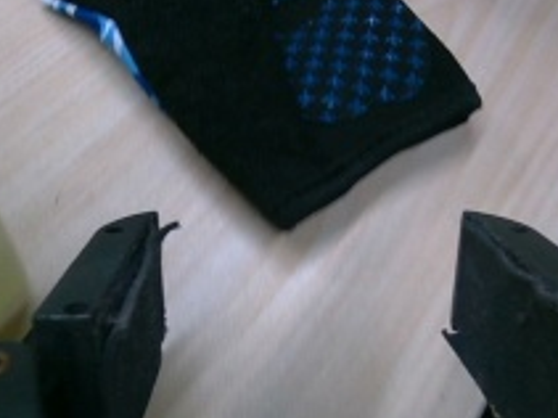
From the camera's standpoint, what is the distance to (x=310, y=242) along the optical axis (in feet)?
0.450

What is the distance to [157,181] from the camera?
14.2cm

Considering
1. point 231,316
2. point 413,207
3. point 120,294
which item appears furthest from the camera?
point 413,207

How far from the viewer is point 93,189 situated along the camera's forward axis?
0.455 feet

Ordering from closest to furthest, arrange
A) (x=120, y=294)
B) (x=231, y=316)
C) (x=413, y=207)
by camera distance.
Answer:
1. (x=120, y=294)
2. (x=231, y=316)
3. (x=413, y=207)

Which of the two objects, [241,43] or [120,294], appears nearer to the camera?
[120,294]

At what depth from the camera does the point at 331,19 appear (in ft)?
0.536

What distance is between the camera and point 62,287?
0.073 metres

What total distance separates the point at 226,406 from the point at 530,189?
0.096m

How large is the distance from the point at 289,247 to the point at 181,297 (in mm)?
28

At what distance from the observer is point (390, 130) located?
0.468 feet

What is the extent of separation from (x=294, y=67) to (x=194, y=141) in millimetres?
34

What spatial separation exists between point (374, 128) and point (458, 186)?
0.028 metres

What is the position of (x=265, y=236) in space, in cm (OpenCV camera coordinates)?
(-0.3, 0.7, 13.6)

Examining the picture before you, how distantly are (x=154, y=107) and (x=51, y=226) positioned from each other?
43 mm

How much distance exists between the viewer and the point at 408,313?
0.425 ft

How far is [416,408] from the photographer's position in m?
0.118

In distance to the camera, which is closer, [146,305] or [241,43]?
[146,305]

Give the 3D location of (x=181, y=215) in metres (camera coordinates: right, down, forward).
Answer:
(-0.024, 0.002, 0.137)

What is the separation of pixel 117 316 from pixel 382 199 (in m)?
0.088

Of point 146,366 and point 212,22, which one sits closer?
point 146,366

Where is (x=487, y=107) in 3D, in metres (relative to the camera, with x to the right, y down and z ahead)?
(0.060, -0.029, 0.167)

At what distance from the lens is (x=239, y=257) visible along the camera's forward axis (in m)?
0.133
